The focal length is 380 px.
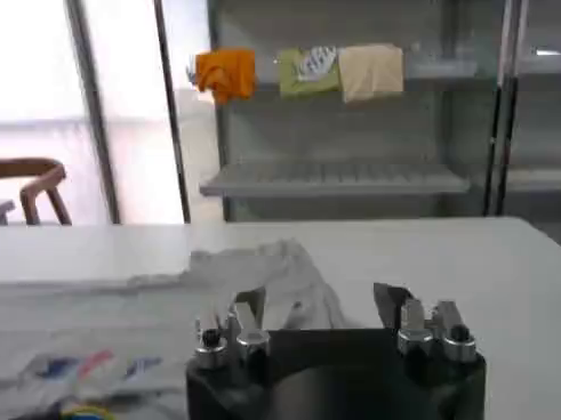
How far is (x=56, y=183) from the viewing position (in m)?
1.71

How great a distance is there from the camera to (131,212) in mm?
2066

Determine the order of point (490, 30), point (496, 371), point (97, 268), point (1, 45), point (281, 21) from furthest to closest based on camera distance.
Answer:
point (1, 45) > point (281, 21) > point (490, 30) > point (97, 268) > point (496, 371)

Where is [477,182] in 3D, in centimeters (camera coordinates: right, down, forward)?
(62.9, -9.0, 115.7)

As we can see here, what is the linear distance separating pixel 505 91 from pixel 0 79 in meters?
2.23

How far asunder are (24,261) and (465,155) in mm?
1245

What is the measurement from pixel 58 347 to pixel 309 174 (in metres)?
1.07

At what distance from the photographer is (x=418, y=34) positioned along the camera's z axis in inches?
56.48

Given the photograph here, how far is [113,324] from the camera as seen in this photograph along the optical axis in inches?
17.09

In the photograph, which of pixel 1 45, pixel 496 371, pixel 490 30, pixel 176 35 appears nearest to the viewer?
pixel 496 371

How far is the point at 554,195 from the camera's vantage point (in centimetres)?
145.9

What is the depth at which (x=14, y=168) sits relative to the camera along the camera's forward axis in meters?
1.87

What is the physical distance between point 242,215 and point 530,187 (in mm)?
1117

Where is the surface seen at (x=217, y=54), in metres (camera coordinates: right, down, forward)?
(-0.189, -0.476, 1.183)

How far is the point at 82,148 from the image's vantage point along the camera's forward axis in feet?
6.61

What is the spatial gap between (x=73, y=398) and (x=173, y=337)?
10.1 centimetres

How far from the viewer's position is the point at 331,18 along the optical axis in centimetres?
146.5

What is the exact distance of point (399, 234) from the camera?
64.5 centimetres

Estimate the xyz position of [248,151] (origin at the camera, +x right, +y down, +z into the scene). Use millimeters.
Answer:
(-131, -249, 1630)

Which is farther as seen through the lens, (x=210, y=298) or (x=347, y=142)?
(x=347, y=142)

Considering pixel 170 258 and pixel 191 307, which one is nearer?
pixel 191 307

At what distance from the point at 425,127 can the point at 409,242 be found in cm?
103.9
